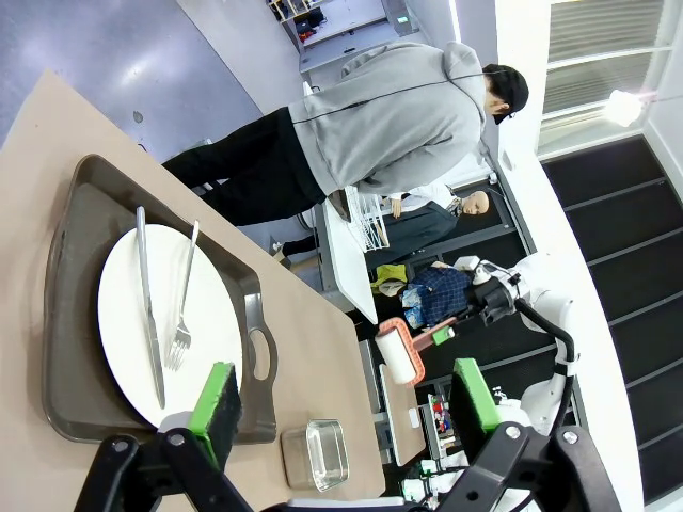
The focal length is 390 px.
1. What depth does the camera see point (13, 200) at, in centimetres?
Close to 25.6 cm.
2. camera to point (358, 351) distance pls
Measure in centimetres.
The camera is 125.1 cm from point (358, 351).
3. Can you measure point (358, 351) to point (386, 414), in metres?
It's about 0.988 m.
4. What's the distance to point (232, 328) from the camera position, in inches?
Point (232, 328) sits about 21.1 in away.
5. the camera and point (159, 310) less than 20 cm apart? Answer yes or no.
no
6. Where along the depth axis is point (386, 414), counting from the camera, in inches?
Looks like 80.4 in.
